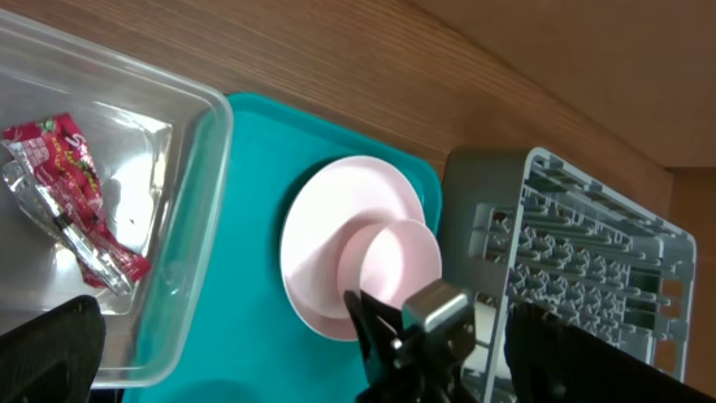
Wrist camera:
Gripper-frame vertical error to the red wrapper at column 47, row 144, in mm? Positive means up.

-37

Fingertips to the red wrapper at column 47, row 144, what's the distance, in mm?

261

